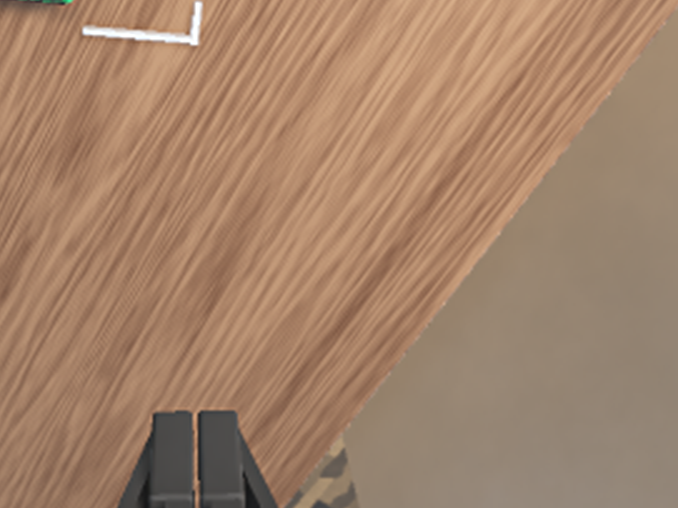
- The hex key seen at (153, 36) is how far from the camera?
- 38.5 cm.
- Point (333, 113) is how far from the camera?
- 42.5 cm.
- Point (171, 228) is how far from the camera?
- 44.2 cm.
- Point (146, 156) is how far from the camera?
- 41.9 cm.
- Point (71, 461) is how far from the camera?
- 50.9 cm.
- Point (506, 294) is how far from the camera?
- 97.0 cm.
